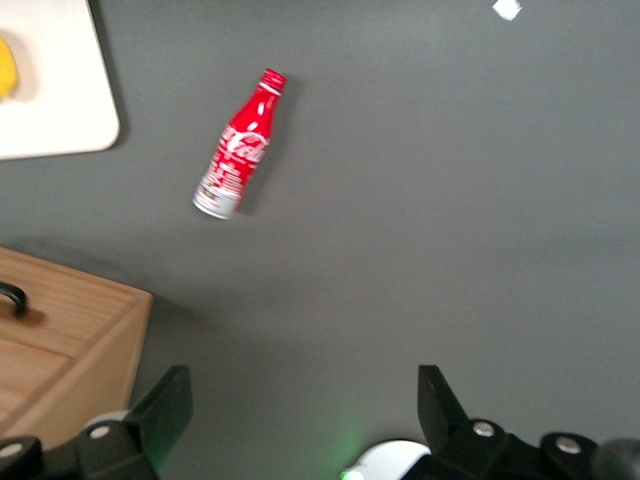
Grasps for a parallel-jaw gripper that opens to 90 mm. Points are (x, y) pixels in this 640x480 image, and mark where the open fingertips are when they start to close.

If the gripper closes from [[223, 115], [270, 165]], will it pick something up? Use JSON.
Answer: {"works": true}

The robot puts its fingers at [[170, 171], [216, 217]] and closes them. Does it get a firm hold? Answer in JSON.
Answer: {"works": false, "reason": "slips"}

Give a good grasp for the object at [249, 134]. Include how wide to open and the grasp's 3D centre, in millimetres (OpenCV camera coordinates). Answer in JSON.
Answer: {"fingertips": [[218, 130], [270, 158]], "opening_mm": 71, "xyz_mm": [-98, -118, 476]}

